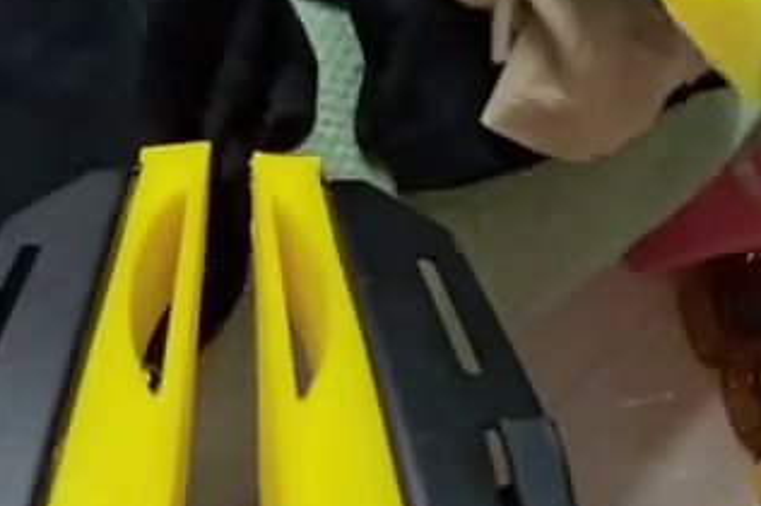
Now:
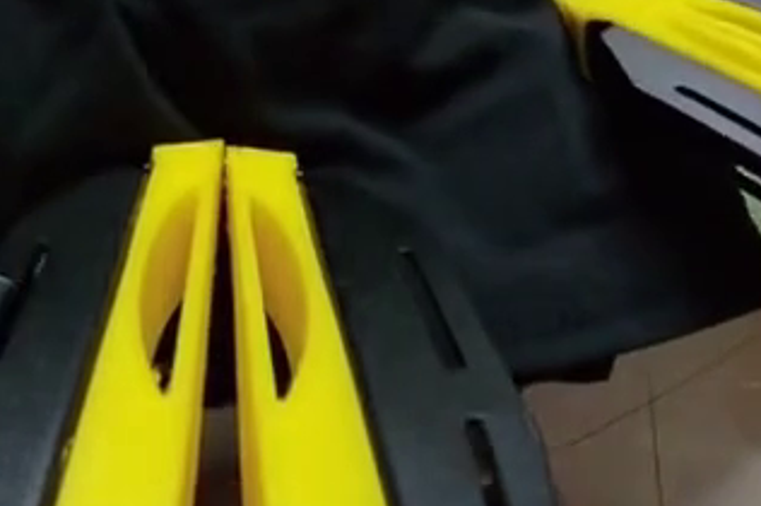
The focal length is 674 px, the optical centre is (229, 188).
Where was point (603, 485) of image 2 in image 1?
out of view
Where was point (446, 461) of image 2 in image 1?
on the gripper
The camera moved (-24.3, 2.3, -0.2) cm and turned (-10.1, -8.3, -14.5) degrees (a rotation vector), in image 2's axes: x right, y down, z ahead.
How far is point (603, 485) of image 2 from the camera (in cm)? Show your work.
Same point in image 1: out of view, so can't triangulate
Estimated depth ≈ 83.1 cm
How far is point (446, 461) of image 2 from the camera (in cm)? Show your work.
Same point in image 1: it moves with the camera, so can't triangulate
Estimated depth ≈ 7.2 cm
